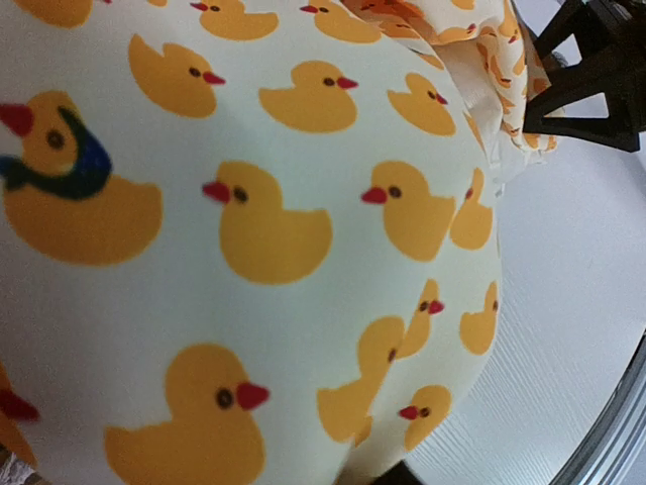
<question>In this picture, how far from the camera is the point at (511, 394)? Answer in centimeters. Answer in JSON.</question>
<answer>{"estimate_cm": 24.6}</answer>
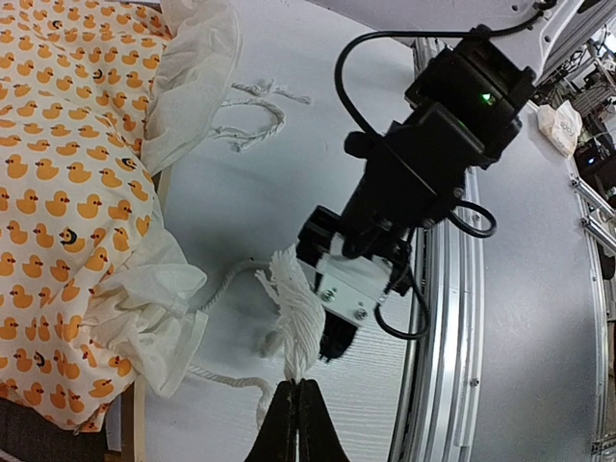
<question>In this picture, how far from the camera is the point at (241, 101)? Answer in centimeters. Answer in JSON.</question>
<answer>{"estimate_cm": 41.5}</answer>
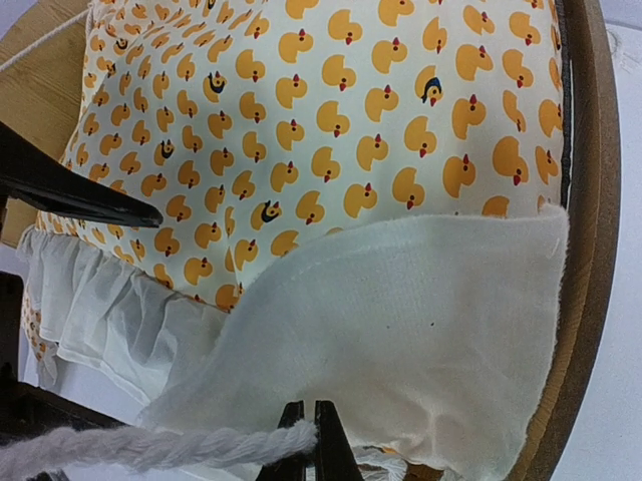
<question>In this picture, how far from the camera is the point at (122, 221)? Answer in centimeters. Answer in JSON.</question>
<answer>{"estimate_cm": 11.4}</answer>
